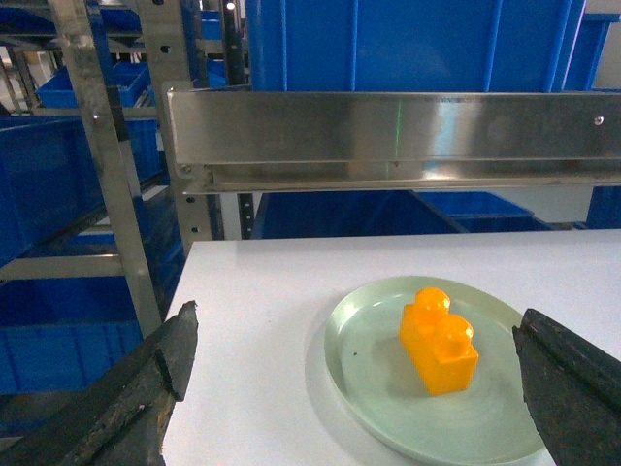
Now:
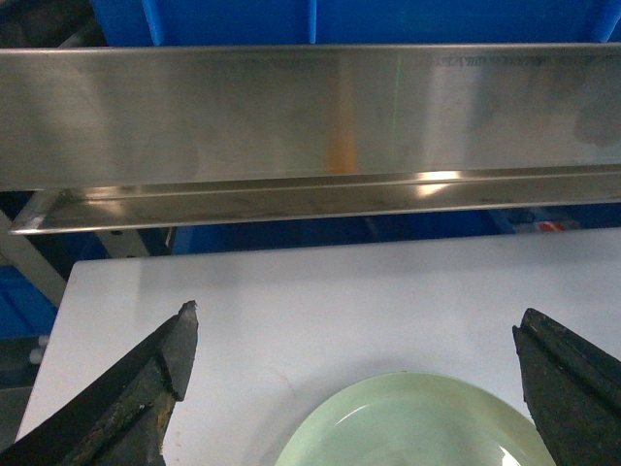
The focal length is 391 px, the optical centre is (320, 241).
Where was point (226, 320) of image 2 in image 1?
[293, 265]
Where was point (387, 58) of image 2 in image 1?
[387, 98]
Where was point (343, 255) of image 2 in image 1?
[367, 239]
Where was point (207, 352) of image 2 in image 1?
[283, 278]
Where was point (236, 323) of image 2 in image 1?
[300, 267]
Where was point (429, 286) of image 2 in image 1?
[424, 253]
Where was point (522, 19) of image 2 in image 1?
[448, 84]
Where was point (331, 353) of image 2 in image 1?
[362, 279]
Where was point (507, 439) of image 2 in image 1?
[478, 310]
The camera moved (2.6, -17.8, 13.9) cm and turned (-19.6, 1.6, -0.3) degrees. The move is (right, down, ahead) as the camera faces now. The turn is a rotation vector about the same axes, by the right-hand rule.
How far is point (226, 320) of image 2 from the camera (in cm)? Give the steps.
Same point in image 1: (293, 265)
Lens distortion: small
With the camera's turn undone = (293, 265) rotated by (19.6, -1.6, 0.3) degrees = (281, 128)
Disparity in y = 128 − 320 = -192 px
Pixels from centre = 128 − 241 = -113 px
Depth = (focal length × move down − pixels from centre × move ahead) ÷ disparity = (391 × (-17.8) − (-113) × 13.9) ÷ (-192) = (-6959.8 − (-1570.7)) ÷ (-192) = -5389.1 ÷ (-192) = 28.1 cm
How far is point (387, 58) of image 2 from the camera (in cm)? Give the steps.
Same point in image 1: (387, 98)
Lens distortion: small
With the camera's turn undone = (387, 98) rotated by (19.6, -1.6, 0.3) degrees = (390, -82)
Disparity in y = -82 − 58 = -140 px
Pixels from centre = -82 − 241 = -323 px
Depth = (focal length × move down − pixels from centre × move ahead) ÷ disparity = (391 × (-17.8) − (-323) × 13.9) ÷ (-140) = (-6959.8 − (-4489.7)) ÷ (-140) = -2470.1 ÷ (-140) = 17.6 cm
